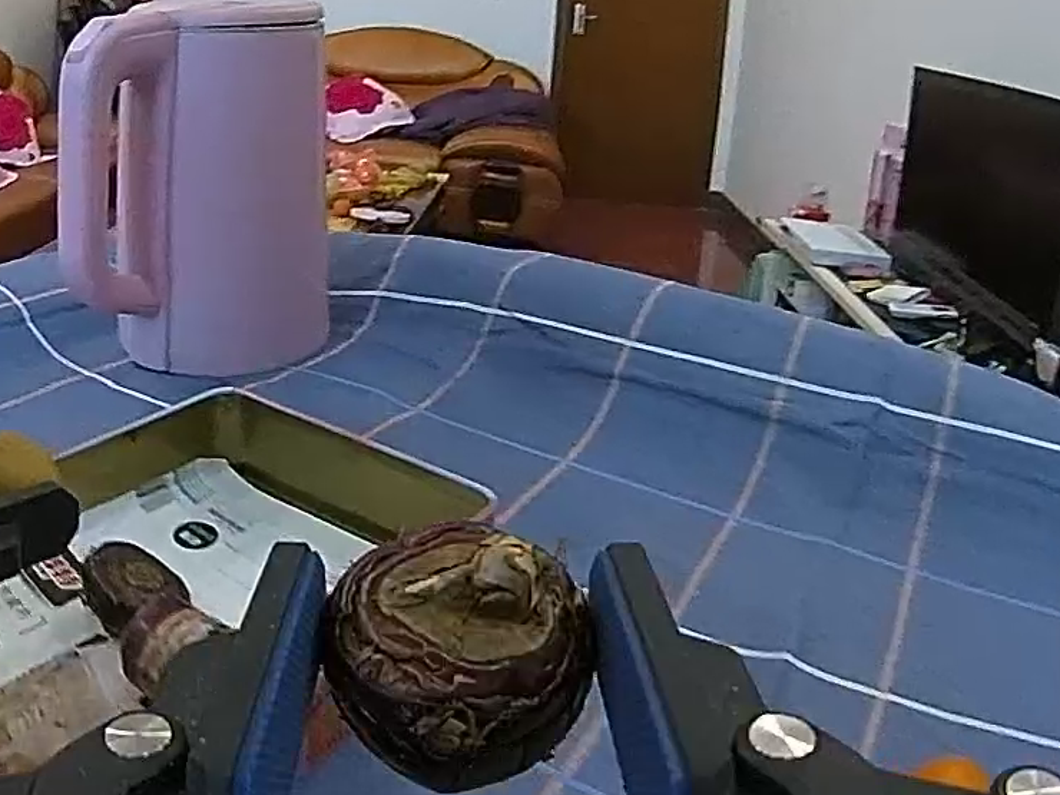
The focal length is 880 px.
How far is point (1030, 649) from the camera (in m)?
0.291
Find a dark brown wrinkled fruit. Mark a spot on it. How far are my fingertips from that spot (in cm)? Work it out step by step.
Where the fingertips would meet: pixel (456, 581), depth ≈ 12.9 cm
Dark brown wrinkled fruit: pixel (459, 649), depth ≈ 10.4 cm
Forward = object depth − fingertip depth = 10.4 − 12.9 = -2.5 cm
Right of the fingertips ≈ 0.0 cm
Down from the fingertips ≈ 0.2 cm
Total distance = √(forward² + right² + down²) = √((-2.5)² + 0.0² + 0.2²) = 2.5 cm
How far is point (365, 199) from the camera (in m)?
2.263
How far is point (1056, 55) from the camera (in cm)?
150.6
